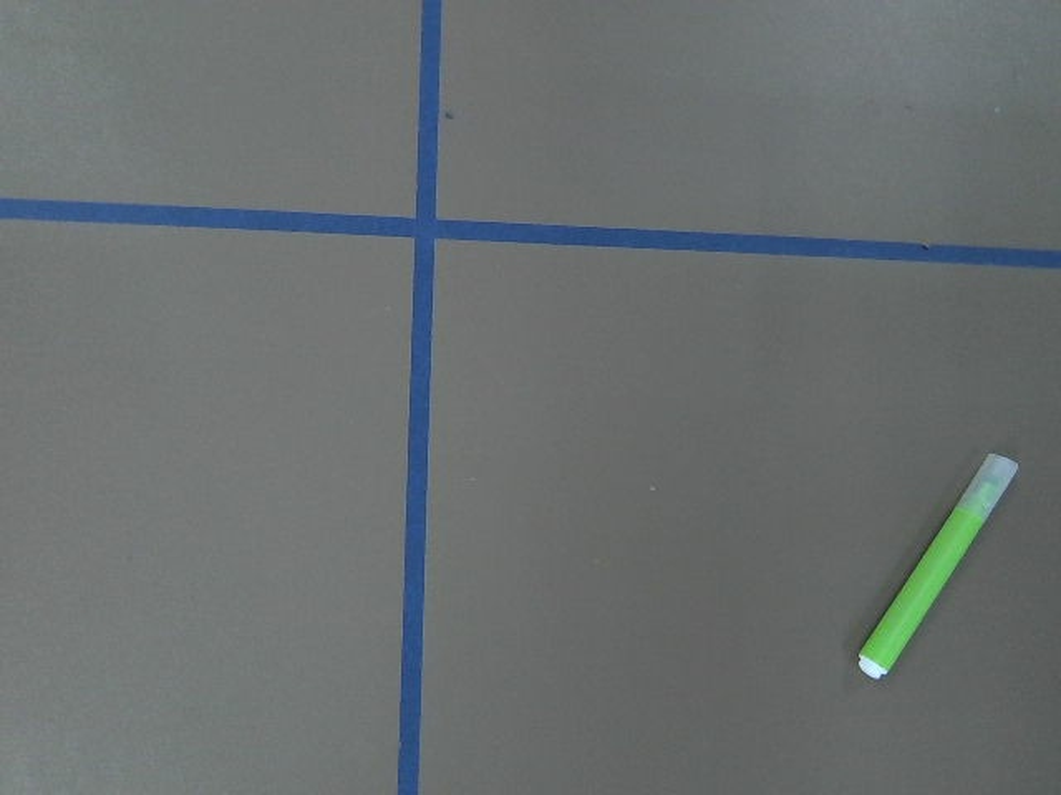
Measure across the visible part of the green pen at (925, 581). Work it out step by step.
True span ~ 13.5 cm
Edges: (865, 675), (1005, 458)
Span in pixels = sqrt((1005 - 865)**2 + (675 - 458)**2) = 258 px
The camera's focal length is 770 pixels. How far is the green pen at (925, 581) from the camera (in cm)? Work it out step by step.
Depth = focal length * true span / span in pixels = 770 * 13.5 / 258 = 40.3 cm
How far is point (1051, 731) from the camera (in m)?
0.41
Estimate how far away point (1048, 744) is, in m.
0.41
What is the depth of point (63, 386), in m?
0.37
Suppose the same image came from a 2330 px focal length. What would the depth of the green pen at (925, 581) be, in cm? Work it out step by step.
Depth = focal length * true span / span in pixels = 2330 * 13.5 / 258 = 121.9 cm
